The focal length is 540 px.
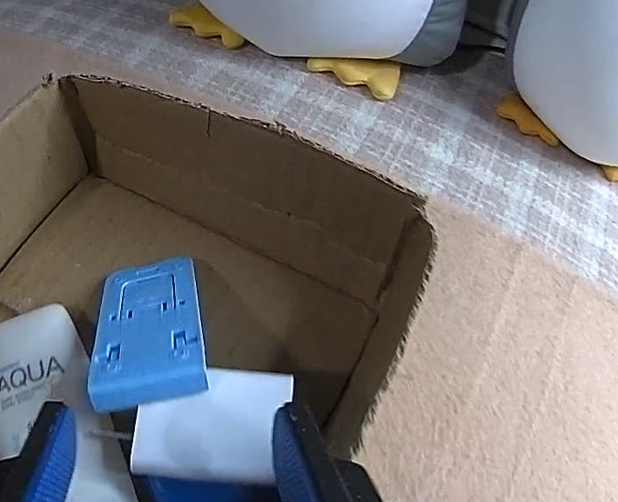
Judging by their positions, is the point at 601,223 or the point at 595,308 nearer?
the point at 595,308

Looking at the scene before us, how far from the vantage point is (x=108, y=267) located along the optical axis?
0.702 feet

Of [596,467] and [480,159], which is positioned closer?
[596,467]

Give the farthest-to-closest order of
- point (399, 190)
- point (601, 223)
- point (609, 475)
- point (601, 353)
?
point (601, 223), point (601, 353), point (609, 475), point (399, 190)

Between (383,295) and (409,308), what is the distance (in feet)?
0.177

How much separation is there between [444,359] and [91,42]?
0.282 m

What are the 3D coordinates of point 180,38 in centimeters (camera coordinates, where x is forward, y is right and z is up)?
(31.8, -7.6, 13.6)

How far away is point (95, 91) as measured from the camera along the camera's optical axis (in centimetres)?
20.2

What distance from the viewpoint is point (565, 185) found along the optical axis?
0.283m

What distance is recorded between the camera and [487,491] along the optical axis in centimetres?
18.8

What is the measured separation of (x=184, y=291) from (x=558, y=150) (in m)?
0.238

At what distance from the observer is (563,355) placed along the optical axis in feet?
0.733

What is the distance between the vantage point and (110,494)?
0.145 m

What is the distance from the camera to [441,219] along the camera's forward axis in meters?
0.254

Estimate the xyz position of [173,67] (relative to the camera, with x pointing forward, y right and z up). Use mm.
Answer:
(301, -76, 110)

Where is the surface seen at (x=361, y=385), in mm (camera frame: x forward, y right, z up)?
(168, 18, -42)

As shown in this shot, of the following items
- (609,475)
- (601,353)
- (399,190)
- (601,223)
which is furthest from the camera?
(601,223)

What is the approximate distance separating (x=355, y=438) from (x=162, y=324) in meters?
0.074

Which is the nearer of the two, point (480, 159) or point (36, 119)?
point (36, 119)

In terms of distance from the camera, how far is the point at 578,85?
0.823 feet

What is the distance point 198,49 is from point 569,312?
0.256 meters

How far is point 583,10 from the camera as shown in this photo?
0.226 meters

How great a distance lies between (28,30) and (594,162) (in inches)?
15.06
